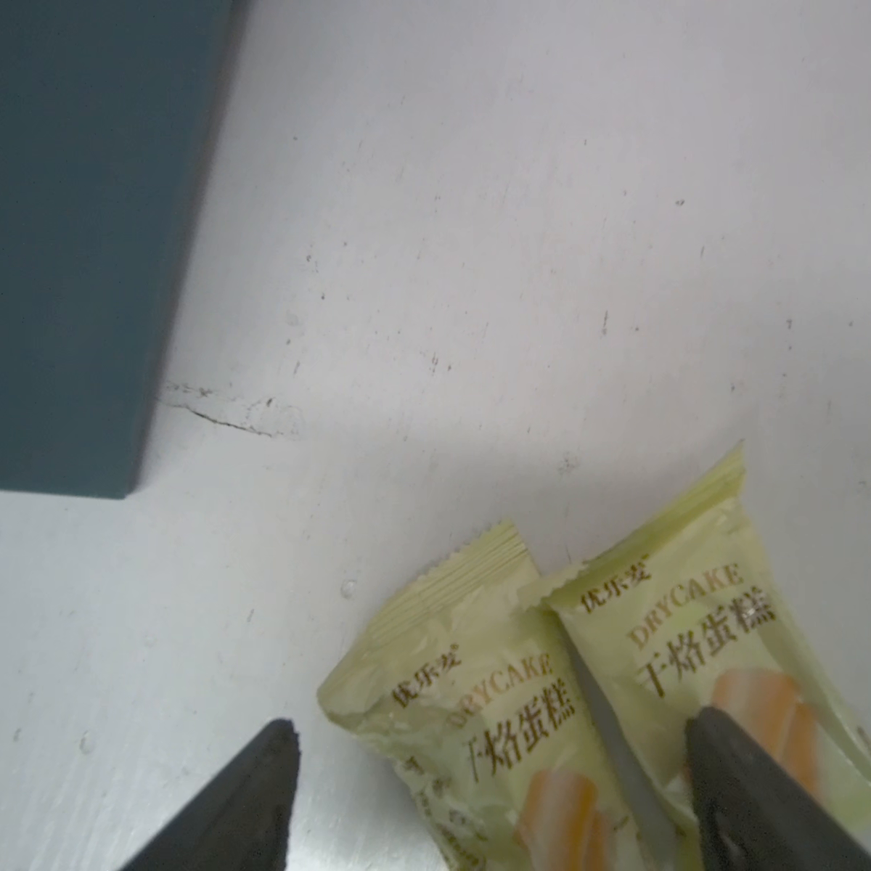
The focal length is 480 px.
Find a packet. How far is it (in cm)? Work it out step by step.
Pixel: (453, 687)
Edge pixels: (394, 769), (581, 693)
Apparent span = √((581 - 394)² + (769 - 693)²) = 202 px
Physical span ≈ 4.0 cm
Distance = focal length × physical span / apparent span = 480 × 4.0 / 202 = 9.5 cm
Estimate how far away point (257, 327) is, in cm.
13.4
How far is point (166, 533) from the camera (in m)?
0.125
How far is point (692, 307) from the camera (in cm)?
13.5
